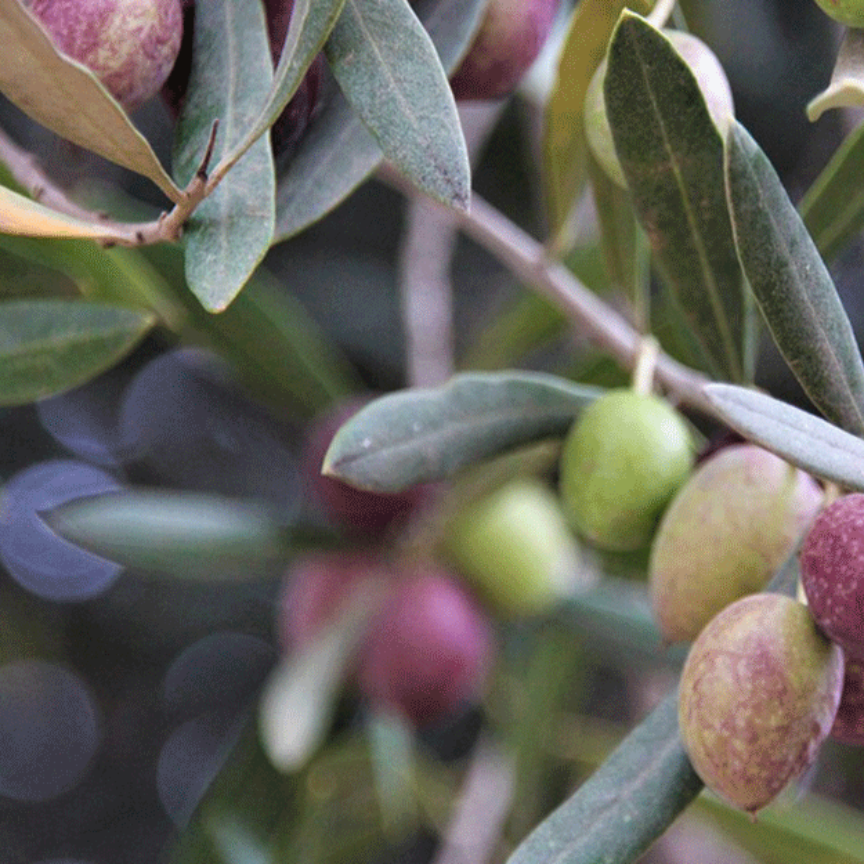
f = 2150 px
Measured from the camera, the green olive at pixel column 624, row 467 sits behind the unripe olive at pixel column 759, row 697 by 0.05 meters.
The point at column 744, row 183 appears at a camera distance of 0.24 meters.
In the real scene, the unripe olive at pixel column 759, row 697 and the point at column 304, row 196 are separated by 0.08 meters, point to point.
Taking the point at column 816, row 629 as the reference, the point at column 642, row 447 is farther away by 0.04 meters.
The range from the camera to the point at column 304, row 196 is 0.26 meters.
